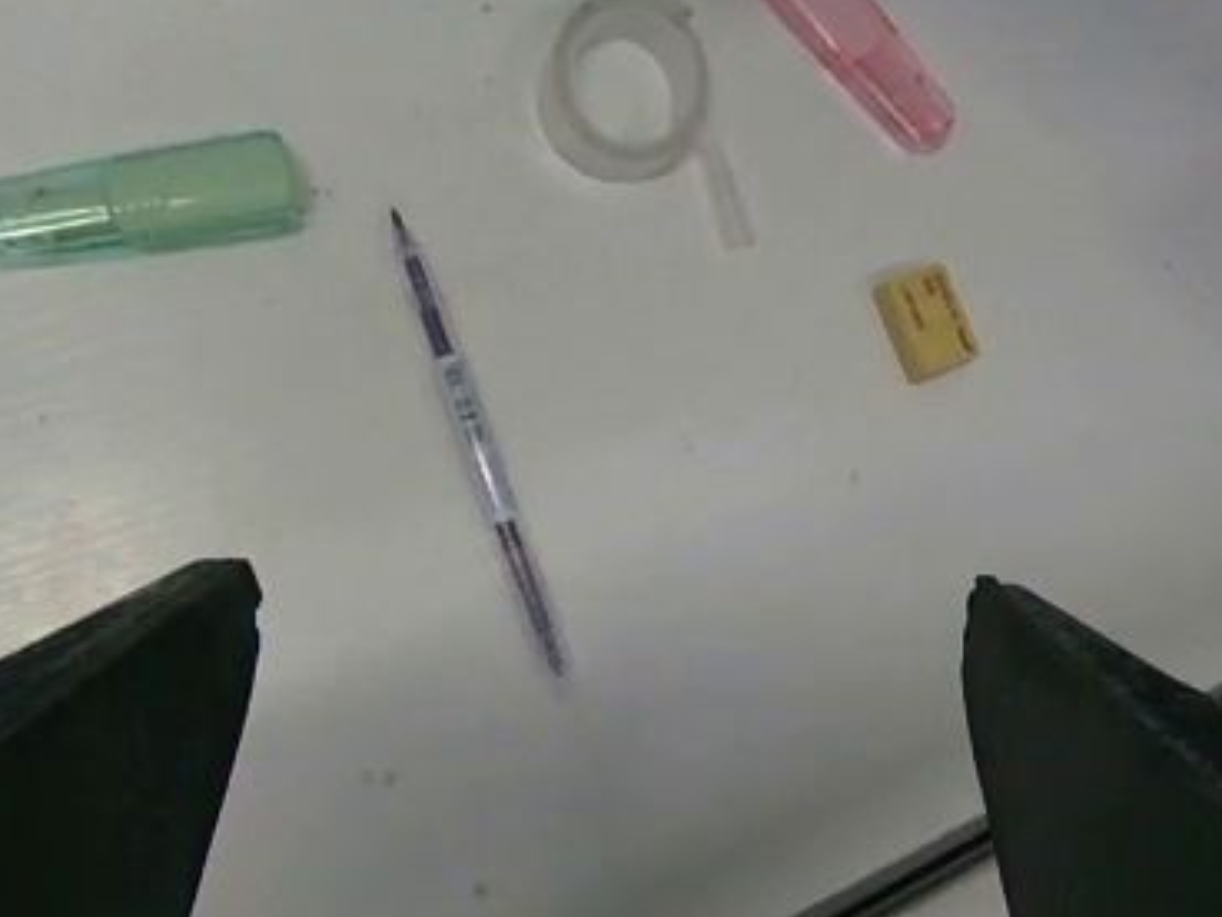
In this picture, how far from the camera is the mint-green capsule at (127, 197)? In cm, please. 33.5 cm
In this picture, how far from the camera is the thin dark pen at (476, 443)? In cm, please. 36.1 cm
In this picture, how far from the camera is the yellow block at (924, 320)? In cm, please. 40.3 cm
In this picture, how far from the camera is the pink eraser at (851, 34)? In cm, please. 41.1 cm
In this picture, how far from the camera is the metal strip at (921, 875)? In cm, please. 38.7 cm
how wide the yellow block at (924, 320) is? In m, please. 0.025 m
